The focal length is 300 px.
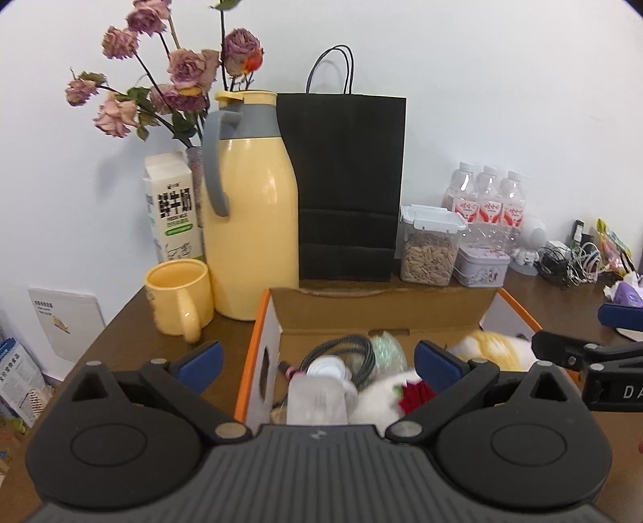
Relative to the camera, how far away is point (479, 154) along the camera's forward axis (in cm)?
55.4

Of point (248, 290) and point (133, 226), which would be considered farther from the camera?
point (133, 226)

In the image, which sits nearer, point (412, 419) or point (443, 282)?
point (412, 419)

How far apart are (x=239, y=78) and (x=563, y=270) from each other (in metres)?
0.826

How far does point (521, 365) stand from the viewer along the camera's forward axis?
23.0cm

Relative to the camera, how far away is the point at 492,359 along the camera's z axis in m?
0.220

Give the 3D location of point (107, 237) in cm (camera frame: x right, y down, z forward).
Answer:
(-56.3, -8.4, 64.9)

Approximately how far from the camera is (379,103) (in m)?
0.423

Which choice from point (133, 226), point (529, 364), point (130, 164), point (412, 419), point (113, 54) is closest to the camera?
point (412, 419)

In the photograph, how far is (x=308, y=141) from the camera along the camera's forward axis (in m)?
0.468

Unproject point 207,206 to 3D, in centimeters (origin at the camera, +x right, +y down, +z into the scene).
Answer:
(-14.5, -8.0, 36.5)

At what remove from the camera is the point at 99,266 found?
68.6cm

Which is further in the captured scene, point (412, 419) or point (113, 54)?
point (113, 54)

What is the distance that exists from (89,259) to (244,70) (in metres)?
0.711

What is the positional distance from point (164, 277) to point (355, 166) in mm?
349

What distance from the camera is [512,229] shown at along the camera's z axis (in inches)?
22.19

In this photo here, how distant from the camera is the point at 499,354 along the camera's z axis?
8.72 inches

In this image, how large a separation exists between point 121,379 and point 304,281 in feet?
1.557

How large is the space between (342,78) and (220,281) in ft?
1.449

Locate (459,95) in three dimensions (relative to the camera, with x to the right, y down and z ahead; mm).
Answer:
(292, -361, 503)

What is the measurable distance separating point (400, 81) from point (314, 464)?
630 mm

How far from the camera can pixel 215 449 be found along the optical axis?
0.051 meters

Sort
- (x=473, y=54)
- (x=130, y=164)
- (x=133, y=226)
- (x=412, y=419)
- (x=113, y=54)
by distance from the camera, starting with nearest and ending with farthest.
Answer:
(x=412, y=419) → (x=113, y=54) → (x=473, y=54) → (x=130, y=164) → (x=133, y=226)
